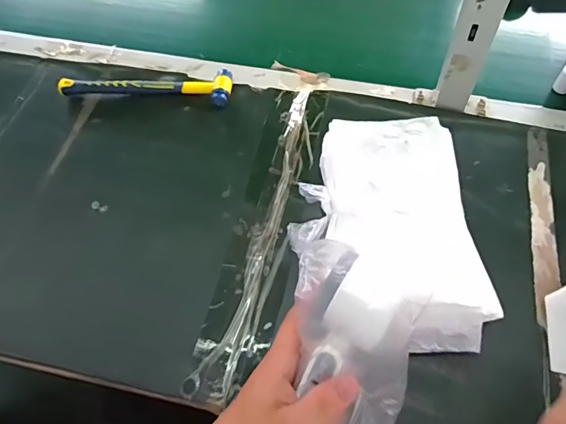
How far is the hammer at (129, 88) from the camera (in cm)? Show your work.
Edges: (61, 93), (233, 84)
Real size across the line of sight ≈ 25.0 cm
Size in the image = √((233 − 61)² + (93 − 84)²) = 172 px
Focal length ≈ 440 px
Distance = focal length × real size ÷ size in the image = 440 × 25.0 ÷ 172 = 64.0 cm
